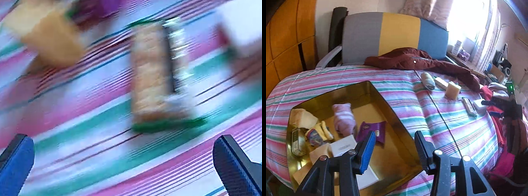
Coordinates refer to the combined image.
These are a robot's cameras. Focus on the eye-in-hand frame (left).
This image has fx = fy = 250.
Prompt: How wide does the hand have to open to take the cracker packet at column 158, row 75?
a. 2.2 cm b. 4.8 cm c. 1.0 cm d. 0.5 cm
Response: b

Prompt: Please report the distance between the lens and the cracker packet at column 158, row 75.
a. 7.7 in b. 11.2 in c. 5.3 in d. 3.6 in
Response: a

